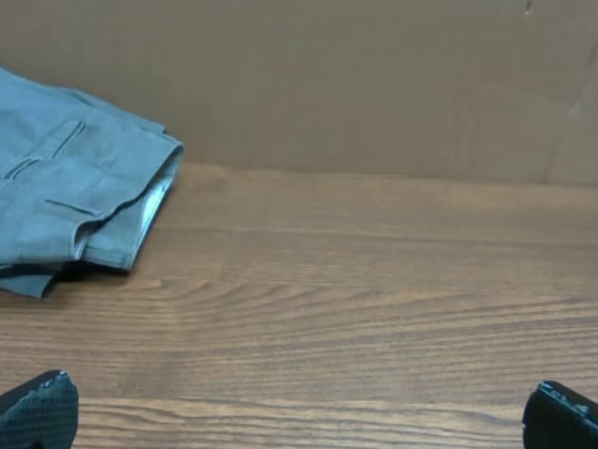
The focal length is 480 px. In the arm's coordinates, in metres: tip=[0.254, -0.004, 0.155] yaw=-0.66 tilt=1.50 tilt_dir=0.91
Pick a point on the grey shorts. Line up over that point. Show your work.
Grey shorts: at (6, 177)
Where the gripper would land: below the picture
Offset right in the picture ≈ -0.246 m
Offset up in the picture ≈ 0.300 m
Picture right, in the arm's axes = (cos(yaw), sin(yaw)) = (cos(-0.66), sin(-0.66)) = (0.790, -0.613)
Picture up, in the arm's axes = (-sin(yaw), cos(yaw)) = (0.613, 0.790)
Move = offset right × picture right + offset up × picture up = -0.246 × (0.790, -0.613) + 0.300 × (0.613, 0.790) = (-0.010, 0.388) m
Goal = tip + move = (0.254, -0.004) + (-0.010, 0.388) = (0.244, 0.384) m
Length of the move = √((-0.010)² + 0.388²) = 0.388 m
Lined up already (within 0.02 m)? 0.388 ≥ 0.02, so no
